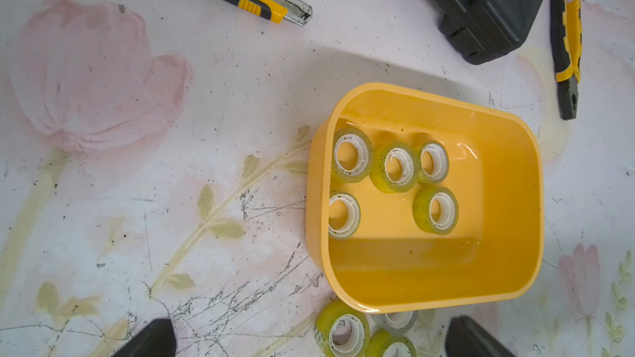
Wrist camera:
- remaining stroke from fingertips to the green-printed roll at (x=438, y=225): 18.1 centimeters.
- forward distance from the jaw tips along the approach axis to the yellowish roll at (x=346, y=136): 18.9 centimeters.
- the yellowish roll at (x=346, y=136) left or right of hand: Right.
- the green-printed roll at (x=438, y=225) lateral position vs fingertips: Right by 13.1 centimeters.
